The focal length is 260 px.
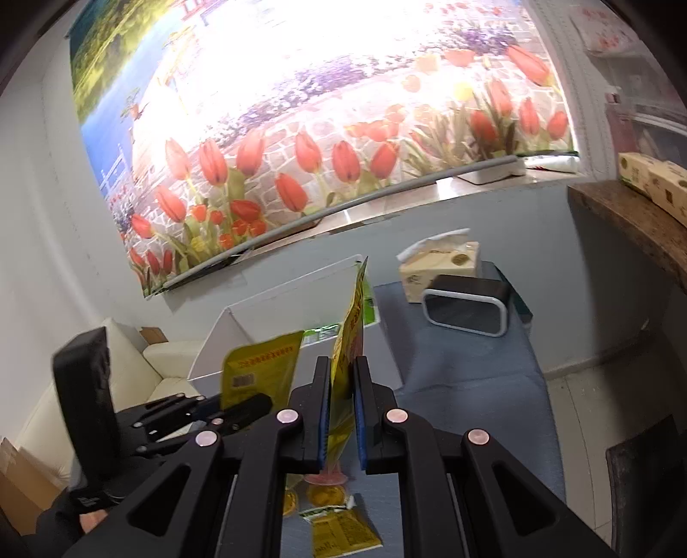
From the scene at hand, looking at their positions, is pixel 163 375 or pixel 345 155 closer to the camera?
pixel 345 155

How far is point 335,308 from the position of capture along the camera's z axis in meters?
0.497

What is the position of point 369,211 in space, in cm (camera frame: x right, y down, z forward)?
(7.5, -21.1, 62.8)

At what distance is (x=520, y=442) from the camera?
0.197 metres

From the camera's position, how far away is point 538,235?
484 mm

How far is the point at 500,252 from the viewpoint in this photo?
0.538 metres

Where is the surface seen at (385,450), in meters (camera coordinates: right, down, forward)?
(0.013, 0.044, 0.065)

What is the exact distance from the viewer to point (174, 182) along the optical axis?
0.575m

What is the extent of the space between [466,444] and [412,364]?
12.25 inches

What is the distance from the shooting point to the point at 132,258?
74.4 centimetres

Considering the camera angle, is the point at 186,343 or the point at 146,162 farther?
the point at 186,343

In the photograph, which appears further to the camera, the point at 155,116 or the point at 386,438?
the point at 155,116

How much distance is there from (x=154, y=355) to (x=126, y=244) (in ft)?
2.058

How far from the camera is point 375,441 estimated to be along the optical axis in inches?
2.65

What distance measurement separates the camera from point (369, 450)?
0.065 meters

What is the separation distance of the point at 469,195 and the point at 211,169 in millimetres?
615

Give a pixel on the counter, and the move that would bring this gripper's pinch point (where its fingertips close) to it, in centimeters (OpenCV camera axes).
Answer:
[464, 365], offset (16.7, 5.6, 18.8)

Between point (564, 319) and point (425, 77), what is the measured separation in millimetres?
743
